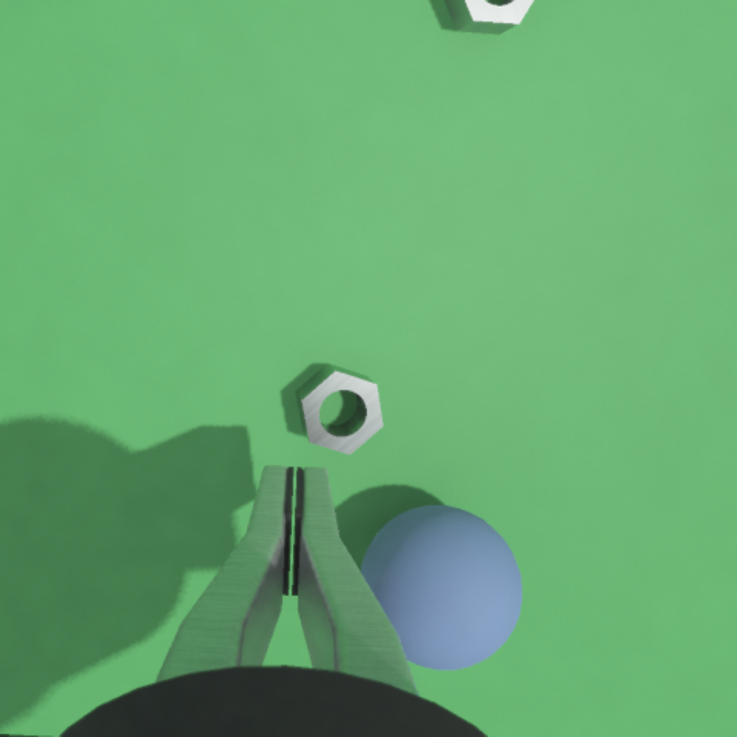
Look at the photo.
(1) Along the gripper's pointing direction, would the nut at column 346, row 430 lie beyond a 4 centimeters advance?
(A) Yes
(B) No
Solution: (B)
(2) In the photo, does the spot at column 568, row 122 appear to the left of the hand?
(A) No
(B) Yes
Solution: (A)
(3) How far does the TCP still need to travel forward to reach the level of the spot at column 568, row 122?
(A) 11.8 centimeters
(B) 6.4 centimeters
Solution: (B)
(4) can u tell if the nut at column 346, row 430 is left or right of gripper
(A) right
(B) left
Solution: (A)
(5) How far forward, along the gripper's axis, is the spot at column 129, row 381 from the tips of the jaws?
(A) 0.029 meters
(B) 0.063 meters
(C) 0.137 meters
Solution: (A)
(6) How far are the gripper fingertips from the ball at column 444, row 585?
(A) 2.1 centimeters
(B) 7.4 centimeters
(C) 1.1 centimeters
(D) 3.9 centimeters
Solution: (D)
